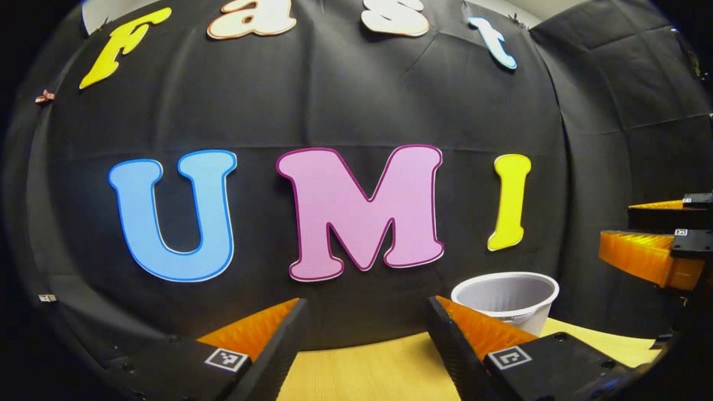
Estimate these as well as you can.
(1) Estimate the distance that separates the point at (x=225, y=233) and the point at (x=361, y=19). Answer in centimetres.
Solution: 66.5 centimetres
(2) Guess how far the point at (x=556, y=143) is from the lens. Answer in centimetres.
Solution: 64.0 centimetres
(3) In the actual world, the point at (x=533, y=101) is how far from the point at (x=302, y=189) in centimetres?
Solution: 80.9 centimetres
(4) Depth of the point at (x=302, y=189) from the viewer in centimetres?
Solution: 46.1 centimetres
(5) Which of the point at (x=361, y=19) and the point at (x=533, y=101) is the camera farther from?
Solution: The point at (x=533, y=101)
(6) The point at (x=225, y=233) vs the point at (x=368, y=357), which is nearer the lens?
Solution: The point at (x=225, y=233)
(7) the depth at the point at (x=399, y=214) in centimetres?
Solution: 51.2 centimetres
